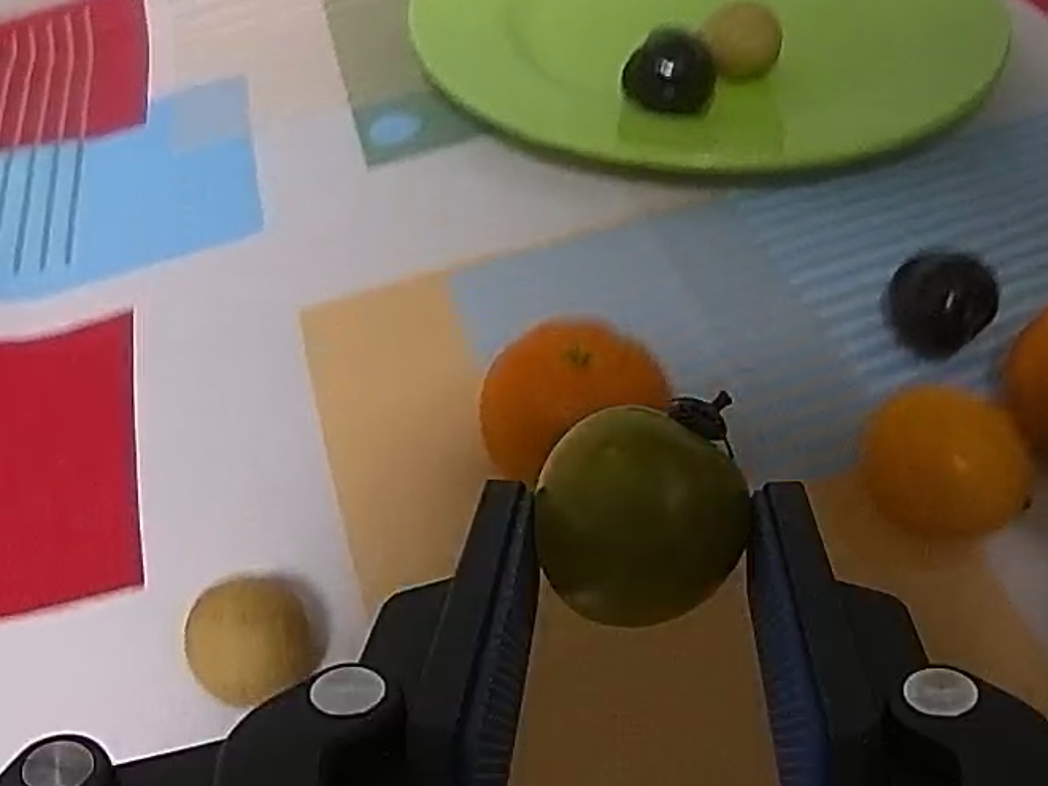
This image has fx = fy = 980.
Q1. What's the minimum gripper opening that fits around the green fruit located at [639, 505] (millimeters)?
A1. Roughly 25 mm.

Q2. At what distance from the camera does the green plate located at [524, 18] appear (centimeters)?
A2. About 35.2 cm.

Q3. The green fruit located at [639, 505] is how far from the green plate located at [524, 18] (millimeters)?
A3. Roughly 274 mm.

